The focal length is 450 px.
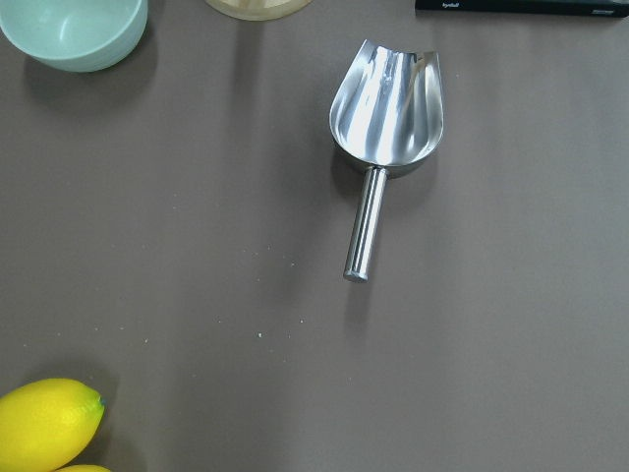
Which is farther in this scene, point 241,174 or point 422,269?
point 241,174

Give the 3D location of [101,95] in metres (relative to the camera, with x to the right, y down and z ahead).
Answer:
(-0.209, -0.136, 0.444)

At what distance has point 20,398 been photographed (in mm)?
330

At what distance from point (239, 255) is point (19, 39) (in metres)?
0.276

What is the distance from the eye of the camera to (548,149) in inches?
16.29

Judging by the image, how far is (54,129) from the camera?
0.438 metres

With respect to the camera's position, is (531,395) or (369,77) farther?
(369,77)

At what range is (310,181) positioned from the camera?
1.365 ft

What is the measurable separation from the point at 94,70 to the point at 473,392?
17.44 inches

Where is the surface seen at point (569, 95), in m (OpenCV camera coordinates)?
(0.238, -0.130, 0.426)

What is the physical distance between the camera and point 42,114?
0.442 meters

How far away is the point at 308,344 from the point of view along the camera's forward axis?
0.382m

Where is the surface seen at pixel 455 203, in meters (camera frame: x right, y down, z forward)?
(0.125, -0.028, 0.406)

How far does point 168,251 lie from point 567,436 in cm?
36.4

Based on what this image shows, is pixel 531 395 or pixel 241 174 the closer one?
pixel 531 395

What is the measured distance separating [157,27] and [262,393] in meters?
0.371

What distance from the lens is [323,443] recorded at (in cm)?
36.4

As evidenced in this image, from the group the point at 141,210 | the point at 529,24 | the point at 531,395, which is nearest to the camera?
the point at 531,395

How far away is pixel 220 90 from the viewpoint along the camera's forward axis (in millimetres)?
441

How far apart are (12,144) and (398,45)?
38.6 centimetres

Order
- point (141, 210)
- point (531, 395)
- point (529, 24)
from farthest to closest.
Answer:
point (529, 24), point (141, 210), point (531, 395)

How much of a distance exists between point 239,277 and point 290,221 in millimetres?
67

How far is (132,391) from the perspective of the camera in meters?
0.378
